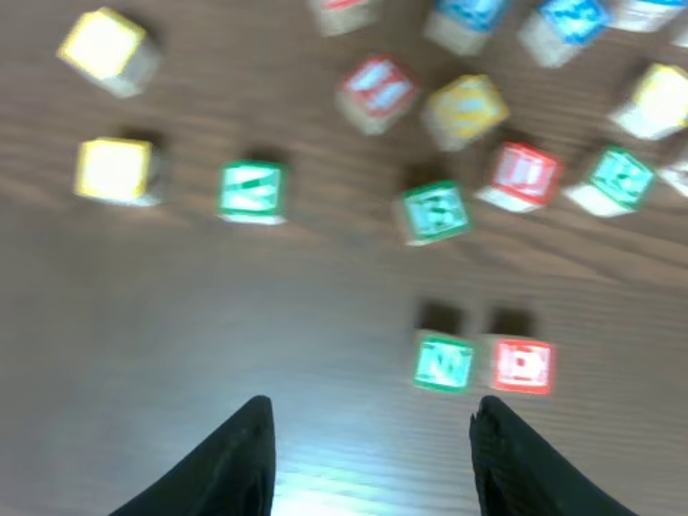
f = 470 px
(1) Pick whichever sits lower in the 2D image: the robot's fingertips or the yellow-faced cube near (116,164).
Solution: the robot's fingertips
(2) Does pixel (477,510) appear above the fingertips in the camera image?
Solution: nope
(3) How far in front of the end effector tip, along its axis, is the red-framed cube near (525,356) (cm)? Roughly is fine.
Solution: about 14 cm
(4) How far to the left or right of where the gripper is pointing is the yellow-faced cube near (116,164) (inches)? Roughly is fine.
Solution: 5 in left
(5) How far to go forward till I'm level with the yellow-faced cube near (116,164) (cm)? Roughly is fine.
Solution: about 18 cm
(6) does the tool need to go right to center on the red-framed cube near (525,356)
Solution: yep
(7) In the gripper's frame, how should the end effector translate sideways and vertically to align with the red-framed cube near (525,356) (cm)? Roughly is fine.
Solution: 9 cm right and 10 cm down
